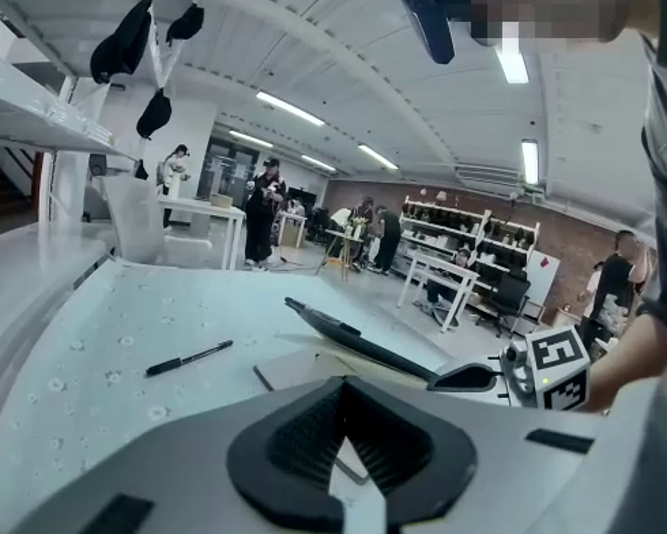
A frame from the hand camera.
The spot at (438, 262) is how far from the spot at (493, 391) (feet)?

8.1 feet

How far away from the viewer does the spot at (404, 256) sit (feet)?

16.1 feet

Of the spot at (493, 391) and the spot at (438, 262), which one is farther from the camera?

the spot at (438, 262)

Does the spot at (294, 115) appear deeper in the image than the spot at (272, 294)? (Y/N)

Y

Taking 40 feet as the threshold, is the spot at (358, 183) beyond it from the camera? (Y/N)

N

Checking: how far is the spot at (192, 353) from my camera right now (feet)?

0.9 feet

Based on this photo, what's the distance between the spot at (404, 256) and the spot at (358, 183) (feet)?

7.7 feet

Give the 3D distance separating the spot at (294, 115) and the spot at (192, 353). [feet]

15.7 feet

